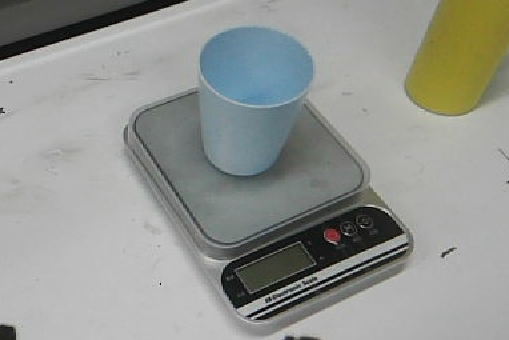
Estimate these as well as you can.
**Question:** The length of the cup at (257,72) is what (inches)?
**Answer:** 3.9

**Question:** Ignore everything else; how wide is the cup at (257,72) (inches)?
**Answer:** 2.6

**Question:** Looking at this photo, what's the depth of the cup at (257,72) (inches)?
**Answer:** 18.1

